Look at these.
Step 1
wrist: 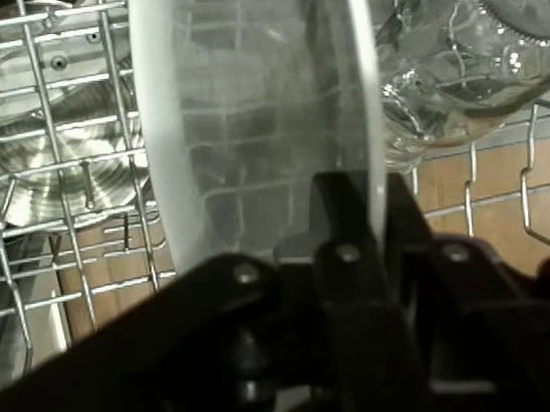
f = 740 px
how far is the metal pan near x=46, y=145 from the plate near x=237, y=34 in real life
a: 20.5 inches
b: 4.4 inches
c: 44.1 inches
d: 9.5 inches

d

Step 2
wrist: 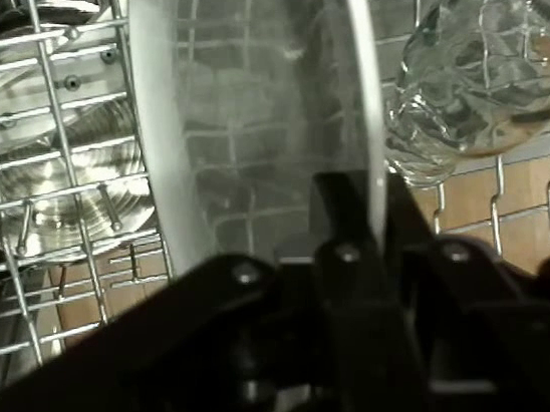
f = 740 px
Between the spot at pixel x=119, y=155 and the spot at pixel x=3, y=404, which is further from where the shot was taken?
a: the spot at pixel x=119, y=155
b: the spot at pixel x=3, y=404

a

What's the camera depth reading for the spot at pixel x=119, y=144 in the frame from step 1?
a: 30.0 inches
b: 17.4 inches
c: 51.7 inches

b

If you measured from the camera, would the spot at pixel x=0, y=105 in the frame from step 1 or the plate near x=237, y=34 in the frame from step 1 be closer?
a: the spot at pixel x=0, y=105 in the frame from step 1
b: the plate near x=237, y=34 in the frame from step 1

b

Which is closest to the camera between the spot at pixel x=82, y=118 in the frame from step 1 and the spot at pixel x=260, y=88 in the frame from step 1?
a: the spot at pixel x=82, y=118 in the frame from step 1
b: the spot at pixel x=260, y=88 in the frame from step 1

b

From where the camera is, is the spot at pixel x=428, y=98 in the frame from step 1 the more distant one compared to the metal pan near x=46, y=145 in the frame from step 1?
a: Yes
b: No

b

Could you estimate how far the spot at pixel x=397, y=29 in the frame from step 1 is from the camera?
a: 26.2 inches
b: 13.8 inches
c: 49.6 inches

b

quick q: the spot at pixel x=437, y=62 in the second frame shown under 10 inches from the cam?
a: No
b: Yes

a

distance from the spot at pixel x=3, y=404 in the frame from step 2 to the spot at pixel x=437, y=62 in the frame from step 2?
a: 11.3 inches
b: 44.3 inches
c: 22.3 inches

a

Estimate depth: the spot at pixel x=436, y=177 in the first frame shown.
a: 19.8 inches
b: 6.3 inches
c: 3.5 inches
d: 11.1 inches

a

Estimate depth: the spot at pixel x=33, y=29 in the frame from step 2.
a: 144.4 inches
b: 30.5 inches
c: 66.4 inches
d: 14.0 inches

d

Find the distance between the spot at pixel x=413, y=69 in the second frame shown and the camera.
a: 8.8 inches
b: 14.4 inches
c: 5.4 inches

b

